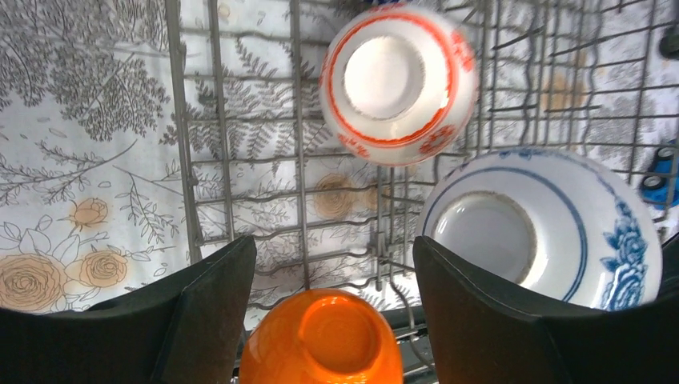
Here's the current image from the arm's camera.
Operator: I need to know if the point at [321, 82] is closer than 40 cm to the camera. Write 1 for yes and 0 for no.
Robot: 1
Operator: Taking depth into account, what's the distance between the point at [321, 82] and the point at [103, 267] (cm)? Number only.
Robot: 19.3
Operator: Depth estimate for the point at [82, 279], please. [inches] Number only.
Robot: 8.9
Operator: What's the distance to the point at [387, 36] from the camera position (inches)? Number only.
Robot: 7.6
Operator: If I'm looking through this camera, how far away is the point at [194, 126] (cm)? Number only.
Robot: 23.8
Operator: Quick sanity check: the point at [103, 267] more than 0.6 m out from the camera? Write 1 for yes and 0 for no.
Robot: 0
